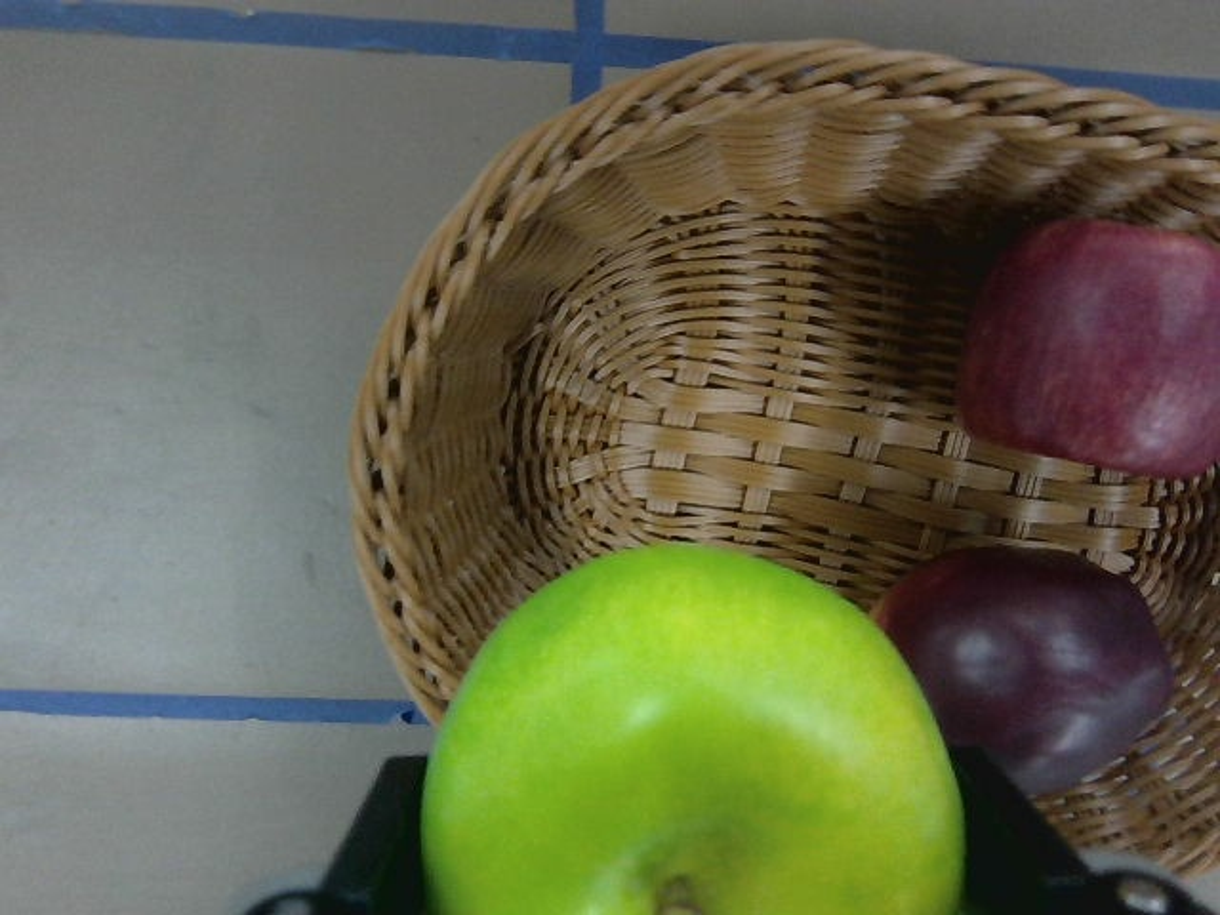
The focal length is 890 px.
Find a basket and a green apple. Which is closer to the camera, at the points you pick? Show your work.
Basket: at (574, 382), depth ≈ 29.6 cm
Green apple: at (696, 753), depth ≈ 12.6 cm
Compare the depths: 12.6 < 29.6
Answer: green apple
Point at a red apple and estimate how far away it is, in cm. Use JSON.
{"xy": [1097, 344], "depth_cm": 23.6}
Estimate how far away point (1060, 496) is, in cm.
31.4
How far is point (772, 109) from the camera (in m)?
0.225
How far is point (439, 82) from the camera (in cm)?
28.5
